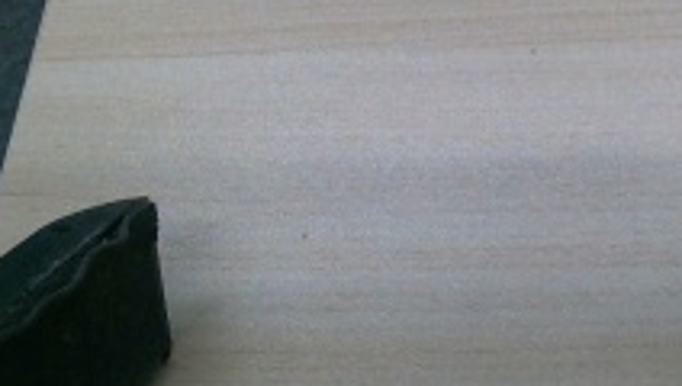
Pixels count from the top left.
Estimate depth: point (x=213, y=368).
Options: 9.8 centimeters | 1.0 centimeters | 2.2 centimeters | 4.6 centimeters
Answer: 9.8 centimeters
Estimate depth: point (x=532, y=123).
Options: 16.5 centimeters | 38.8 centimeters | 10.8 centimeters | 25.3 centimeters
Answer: 10.8 centimeters
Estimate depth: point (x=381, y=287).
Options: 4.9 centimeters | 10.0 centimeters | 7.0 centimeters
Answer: 10.0 centimeters
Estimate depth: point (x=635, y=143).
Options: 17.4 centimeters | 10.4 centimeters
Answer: 10.4 centimeters
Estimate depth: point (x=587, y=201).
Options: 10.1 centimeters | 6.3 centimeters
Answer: 10.1 centimeters
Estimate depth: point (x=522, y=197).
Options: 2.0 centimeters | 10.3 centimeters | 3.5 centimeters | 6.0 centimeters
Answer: 10.3 centimeters
